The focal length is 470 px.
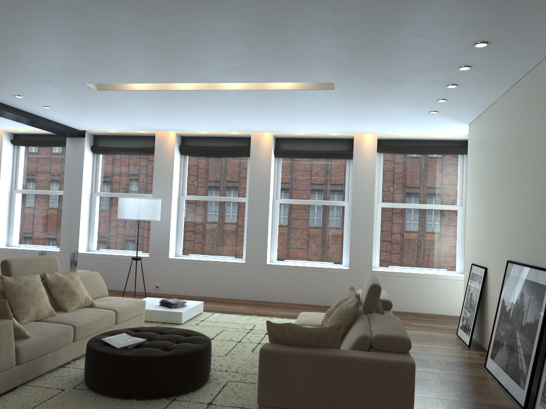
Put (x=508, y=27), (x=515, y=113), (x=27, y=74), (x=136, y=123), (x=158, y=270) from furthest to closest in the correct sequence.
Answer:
(x=158, y=270) > (x=136, y=123) > (x=27, y=74) > (x=515, y=113) > (x=508, y=27)

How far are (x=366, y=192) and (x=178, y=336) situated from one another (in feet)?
15.9

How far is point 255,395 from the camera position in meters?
3.81

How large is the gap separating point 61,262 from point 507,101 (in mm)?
8046

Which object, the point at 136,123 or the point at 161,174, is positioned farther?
the point at 161,174

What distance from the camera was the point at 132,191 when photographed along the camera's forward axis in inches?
367

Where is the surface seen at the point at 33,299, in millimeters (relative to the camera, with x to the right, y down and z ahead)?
(-2257, 898, 4464)

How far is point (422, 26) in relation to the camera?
3.68 m

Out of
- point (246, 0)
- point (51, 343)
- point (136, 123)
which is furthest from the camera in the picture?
point (136, 123)

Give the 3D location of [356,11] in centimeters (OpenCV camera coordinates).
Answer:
(62, -142, 347)

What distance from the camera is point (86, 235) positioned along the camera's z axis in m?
9.31

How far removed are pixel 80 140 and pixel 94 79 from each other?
3.97 m

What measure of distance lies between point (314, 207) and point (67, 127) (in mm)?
4710

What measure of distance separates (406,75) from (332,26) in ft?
4.73

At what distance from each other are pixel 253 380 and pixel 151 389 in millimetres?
953

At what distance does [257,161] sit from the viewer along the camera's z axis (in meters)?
8.54

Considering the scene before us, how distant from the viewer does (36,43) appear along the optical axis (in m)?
4.44

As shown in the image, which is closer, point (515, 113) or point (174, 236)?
point (515, 113)

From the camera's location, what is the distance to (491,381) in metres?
4.52

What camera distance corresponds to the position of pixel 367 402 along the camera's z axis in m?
2.99

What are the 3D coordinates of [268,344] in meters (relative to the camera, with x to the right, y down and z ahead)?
(-0.03, 0.96, 3.23)

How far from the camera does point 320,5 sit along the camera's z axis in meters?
3.40

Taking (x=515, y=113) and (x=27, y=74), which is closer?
(x=515, y=113)
